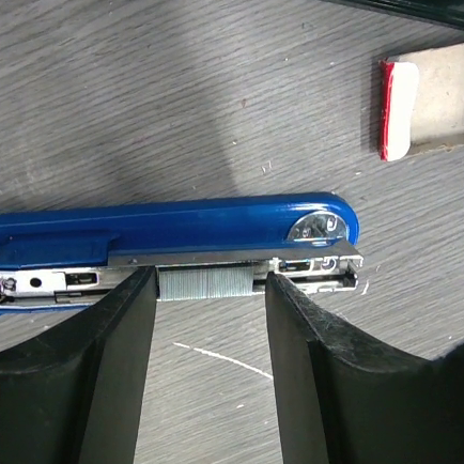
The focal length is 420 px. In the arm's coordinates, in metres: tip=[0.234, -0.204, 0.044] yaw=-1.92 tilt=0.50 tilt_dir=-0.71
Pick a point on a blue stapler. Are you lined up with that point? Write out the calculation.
Blue stapler: at (211, 248)
Where the gripper would land: (207, 274)
Gap right in the picture ≈ 0.002 m
Gap up in the picture ≈ 0.005 m
Picture right, in the arm's axes = (cos(yaw), sin(yaw)) = (cos(-1.92), sin(-1.92)) = (-0.342, -0.940)
Picture up, in the arm's axes = (-sin(yaw), cos(yaw)) = (0.940, -0.342)
Move = gap right × picture right + gap up × picture up = 0.002 × (-0.342, -0.940) + 0.005 × (0.940, -0.342) = (0.004, -0.004) m
New position = tip + move = (0.234, -0.204) + (0.004, -0.004) = (0.238, -0.208) m
Length of the move = √(0.004² + (-0.004)²) = 0.006 m
Lined up (within 0.02 m)? 0.006 < 0.02, so yes
